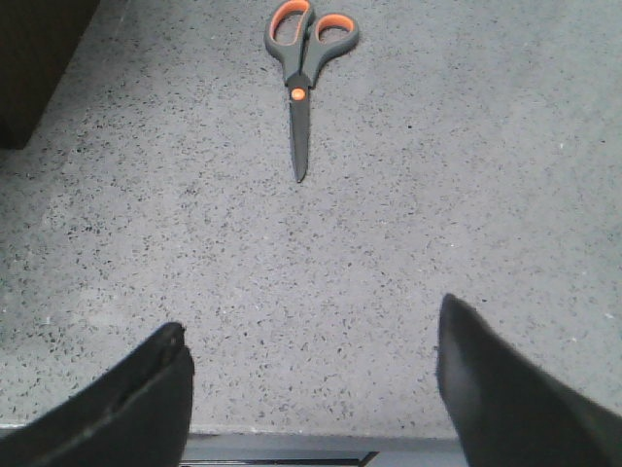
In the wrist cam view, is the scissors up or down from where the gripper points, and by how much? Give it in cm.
Up: 5.3 cm.
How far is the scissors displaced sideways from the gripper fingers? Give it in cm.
Left: 0.9 cm.
